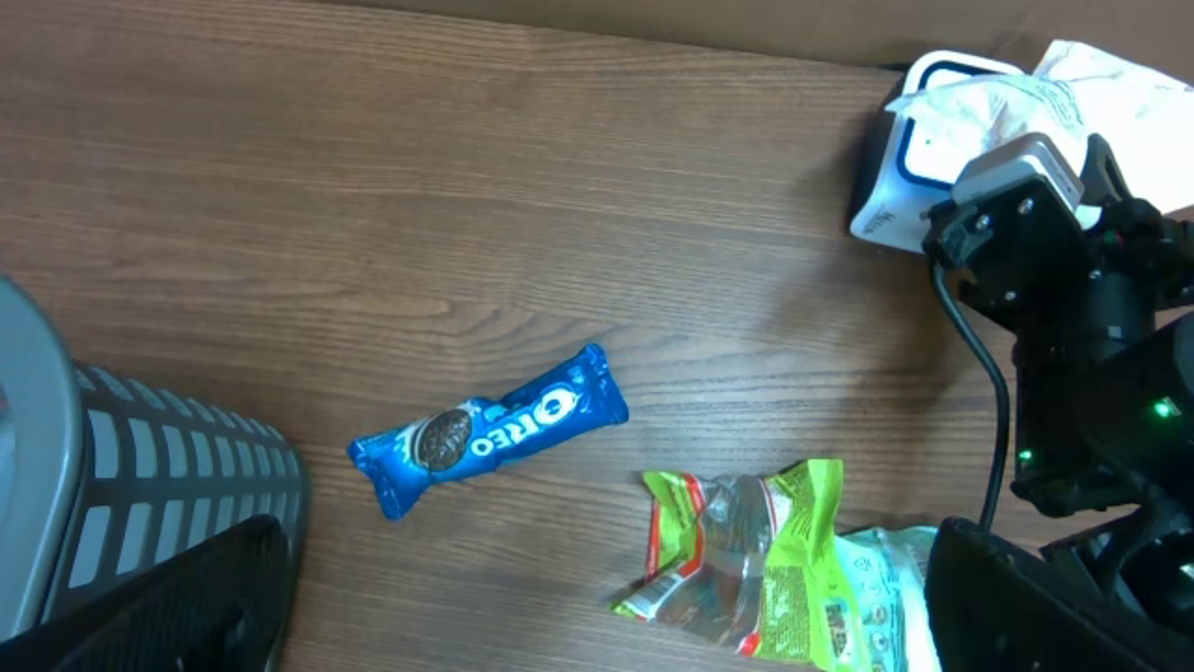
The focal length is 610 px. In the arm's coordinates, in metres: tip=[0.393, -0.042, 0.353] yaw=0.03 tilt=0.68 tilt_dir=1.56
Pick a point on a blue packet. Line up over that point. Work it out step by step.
Blue packet: at (487, 432)
Going straight down, the gripper lands at: (578, 490)
Error right in the picture: about -0.065 m
Error up in the picture: about 0.039 m
Picture right, in the arm's axes = (cos(yaw), sin(yaw)) = (cos(0.03), sin(0.03)) = (1.000, 0.030)
Picture up, in the arm's axes = (-sin(yaw), cos(yaw)) = (-0.030, 1.000)
Move = error right * picture right + error up * picture up = -0.065 * (1.000, 0.030) + 0.039 * (-0.030, 1.000) = (-0.066, 0.037) m
Target = tip + move = (0.393, -0.042) + (-0.066, 0.037) = (0.327, -0.005) m
Length of the move = sqrt((-0.066)^2 + 0.037^2) = 0.076 m
Already lined up (within 0.02 m)? 0.076 >= 0.02, so no
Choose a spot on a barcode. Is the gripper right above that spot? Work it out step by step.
Barcode: at (644, 603)
Going straight down, the gripper lands at: (578, 490)
Error right in the picture: about 0.044 m
Error up in the picture: about -0.071 m
Picture right, in the arm's axes = (cos(yaw), sin(yaw)) = (cos(0.03), sin(0.03)) = (1.000, 0.030)
Picture up, in the arm's axes = (-sin(yaw), cos(yaw)) = (-0.030, 1.000)
Move = error right * picture right + error up * picture up = 0.044 * (1.000, 0.030) + (-0.071) * (-0.030, 1.000) = (0.046, -0.070) m
Target = tip + move = (0.393, -0.042) + (0.046, -0.070) = (0.439, -0.112) m
Length of the move = sqrt(0.046^2 + (-0.070)^2) = 0.084 m
Lined up (within 0.02 m)? 0.084 >= 0.02, so no
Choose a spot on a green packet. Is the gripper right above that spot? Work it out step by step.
Green packet: at (793, 594)
Going straight down, the gripper lands at: (578, 490)
Error right in the picture: about 0.145 m
Error up in the picture: about -0.066 m
Picture right, in the arm's axes = (cos(yaw), sin(yaw)) = (cos(0.03), sin(0.03)) = (1.000, 0.030)
Picture up, in the arm's axes = (-sin(yaw), cos(yaw)) = (-0.030, 1.000)
Move = error right * picture right + error up * picture up = 0.145 * (1.000, 0.030) + (-0.066) * (-0.030, 1.000) = (0.147, -0.062) m
Target = tip + move = (0.393, -0.042) + (0.147, -0.062) = (0.540, -0.104) m
Length of the move = sqrt(0.147^2 + (-0.062)^2) = 0.160 m
Lined up (within 0.02 m)? 0.160 >= 0.02, so no
